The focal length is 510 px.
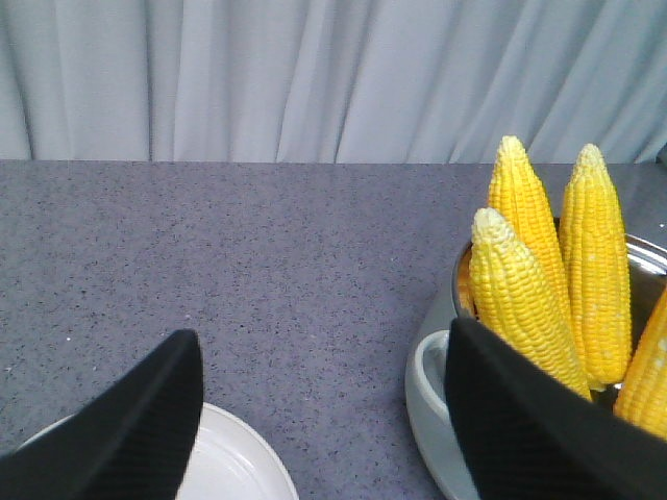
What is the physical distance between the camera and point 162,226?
0.55 metres

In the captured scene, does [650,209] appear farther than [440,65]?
Yes

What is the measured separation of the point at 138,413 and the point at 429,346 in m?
0.26

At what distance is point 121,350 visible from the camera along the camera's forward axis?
421mm

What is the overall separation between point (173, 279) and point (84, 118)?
0.24 metres

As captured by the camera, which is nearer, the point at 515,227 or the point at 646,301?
the point at 515,227

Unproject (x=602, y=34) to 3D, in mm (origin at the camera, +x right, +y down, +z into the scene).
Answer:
(369, -255, 689)

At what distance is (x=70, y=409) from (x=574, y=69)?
723 millimetres

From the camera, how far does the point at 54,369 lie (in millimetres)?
398

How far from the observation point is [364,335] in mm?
477

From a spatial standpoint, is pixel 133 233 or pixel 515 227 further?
pixel 133 233

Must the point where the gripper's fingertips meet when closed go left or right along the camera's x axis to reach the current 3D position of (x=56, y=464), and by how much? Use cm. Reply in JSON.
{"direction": "left", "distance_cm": 3.4}

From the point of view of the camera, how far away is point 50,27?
531mm

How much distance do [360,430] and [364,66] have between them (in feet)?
1.42

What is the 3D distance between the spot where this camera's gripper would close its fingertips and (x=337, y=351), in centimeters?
34.6

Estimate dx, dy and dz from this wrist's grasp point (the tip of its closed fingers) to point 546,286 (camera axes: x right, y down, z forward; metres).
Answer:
(0.128, 0.004, 0.179)

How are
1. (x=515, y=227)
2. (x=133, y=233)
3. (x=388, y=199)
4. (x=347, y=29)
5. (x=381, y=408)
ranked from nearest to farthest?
(x=515, y=227) → (x=381, y=408) → (x=133, y=233) → (x=347, y=29) → (x=388, y=199)

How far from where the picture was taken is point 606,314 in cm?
37.7

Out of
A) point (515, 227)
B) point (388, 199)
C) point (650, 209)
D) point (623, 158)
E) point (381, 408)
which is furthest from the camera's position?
point (623, 158)

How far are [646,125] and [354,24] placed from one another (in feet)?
1.75

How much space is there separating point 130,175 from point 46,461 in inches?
23.02

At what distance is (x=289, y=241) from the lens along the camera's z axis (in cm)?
56.8

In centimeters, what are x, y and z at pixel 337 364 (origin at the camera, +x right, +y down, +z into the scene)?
(1.3, 11.7, 44.6)

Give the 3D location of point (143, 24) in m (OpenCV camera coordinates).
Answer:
(-0.189, -0.216, 0.552)

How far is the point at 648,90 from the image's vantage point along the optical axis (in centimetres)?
78.1

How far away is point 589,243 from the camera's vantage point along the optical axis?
387 millimetres

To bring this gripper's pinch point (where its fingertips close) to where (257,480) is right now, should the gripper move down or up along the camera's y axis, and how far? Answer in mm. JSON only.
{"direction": "down", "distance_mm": 133}
